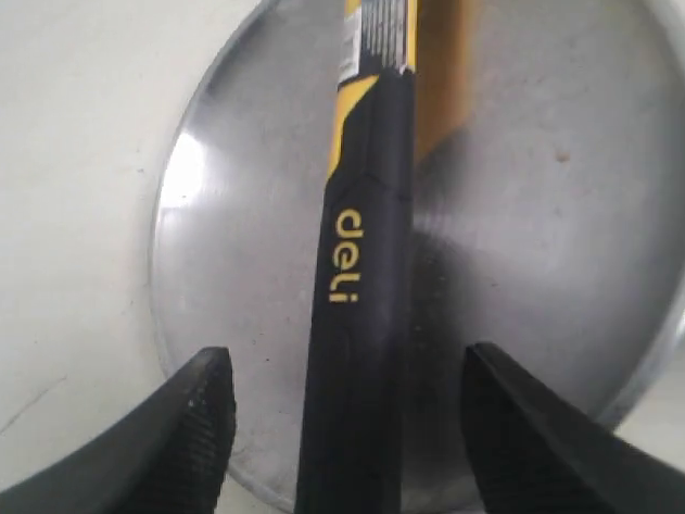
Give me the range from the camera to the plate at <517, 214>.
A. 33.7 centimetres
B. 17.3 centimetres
B
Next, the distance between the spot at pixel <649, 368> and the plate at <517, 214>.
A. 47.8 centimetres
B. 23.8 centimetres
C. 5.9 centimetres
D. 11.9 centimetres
C
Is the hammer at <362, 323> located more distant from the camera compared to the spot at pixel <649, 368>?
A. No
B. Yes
A
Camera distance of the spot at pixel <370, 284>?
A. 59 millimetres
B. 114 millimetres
B
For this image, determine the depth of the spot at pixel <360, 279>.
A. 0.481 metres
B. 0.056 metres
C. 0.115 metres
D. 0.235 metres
C
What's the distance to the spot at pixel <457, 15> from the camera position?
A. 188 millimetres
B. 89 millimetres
A
